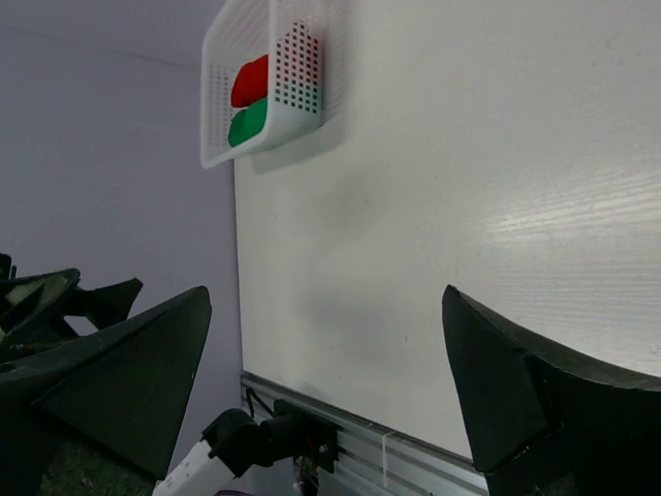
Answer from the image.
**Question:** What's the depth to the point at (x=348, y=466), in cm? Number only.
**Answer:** 56.1

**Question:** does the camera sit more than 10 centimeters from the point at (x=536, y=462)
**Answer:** No.

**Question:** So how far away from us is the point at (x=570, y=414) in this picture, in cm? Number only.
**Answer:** 6.6

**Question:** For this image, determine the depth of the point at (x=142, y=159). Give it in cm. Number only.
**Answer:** 87.0

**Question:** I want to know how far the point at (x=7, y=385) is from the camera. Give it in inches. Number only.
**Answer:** 2.4

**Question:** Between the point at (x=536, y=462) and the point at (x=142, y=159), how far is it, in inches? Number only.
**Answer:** 37.2

